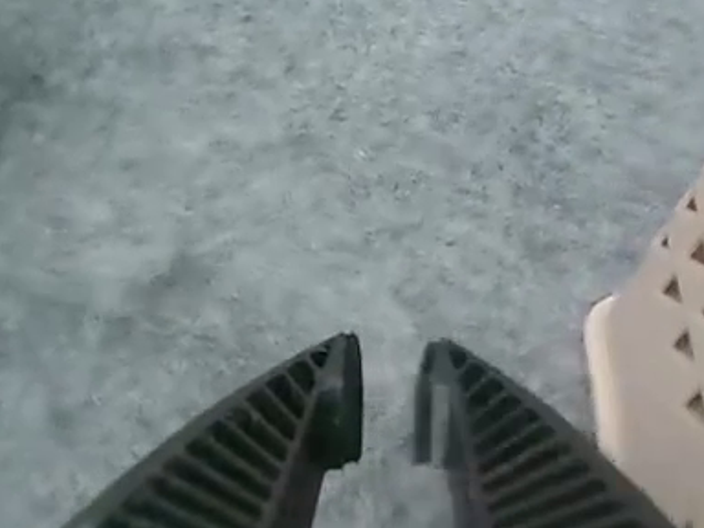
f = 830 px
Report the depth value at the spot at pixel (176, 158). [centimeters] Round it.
24 cm

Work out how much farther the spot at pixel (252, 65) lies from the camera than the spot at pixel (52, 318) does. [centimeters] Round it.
4 cm

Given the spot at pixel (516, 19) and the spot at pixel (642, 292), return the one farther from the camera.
The spot at pixel (516, 19)

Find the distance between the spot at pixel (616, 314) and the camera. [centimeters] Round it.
21 cm

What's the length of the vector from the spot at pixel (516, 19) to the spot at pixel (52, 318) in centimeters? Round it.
18 cm

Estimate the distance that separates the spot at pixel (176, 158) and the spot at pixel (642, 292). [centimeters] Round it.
13 cm

